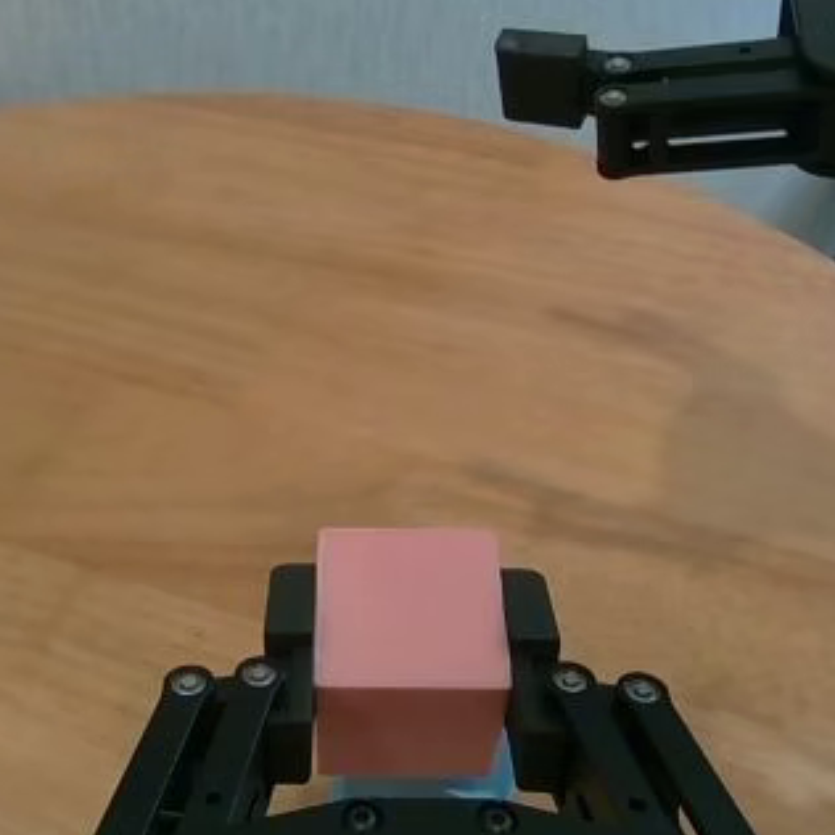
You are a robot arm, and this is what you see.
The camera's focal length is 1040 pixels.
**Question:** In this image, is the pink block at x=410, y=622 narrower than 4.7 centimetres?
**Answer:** Yes

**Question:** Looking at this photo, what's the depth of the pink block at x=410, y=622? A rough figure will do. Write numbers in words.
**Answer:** Seventeen centimetres

